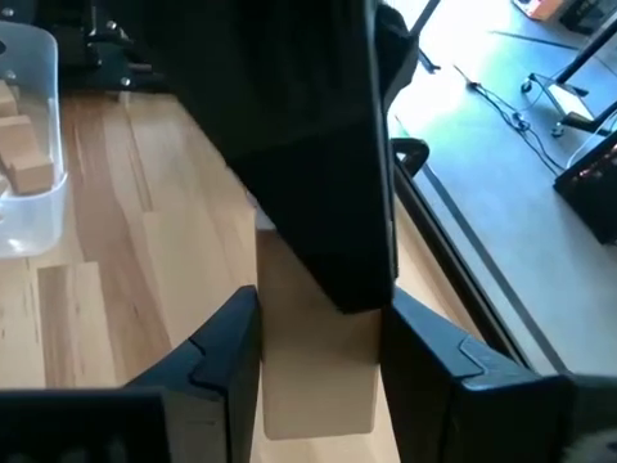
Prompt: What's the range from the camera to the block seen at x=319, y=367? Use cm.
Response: 10.0

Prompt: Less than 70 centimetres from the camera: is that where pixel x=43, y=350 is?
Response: yes

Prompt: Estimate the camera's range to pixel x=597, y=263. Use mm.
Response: 2411

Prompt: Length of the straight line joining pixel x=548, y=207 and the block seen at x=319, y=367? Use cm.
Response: 283.1

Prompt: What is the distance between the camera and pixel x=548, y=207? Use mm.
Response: 2555

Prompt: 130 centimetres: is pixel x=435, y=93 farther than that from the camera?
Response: yes

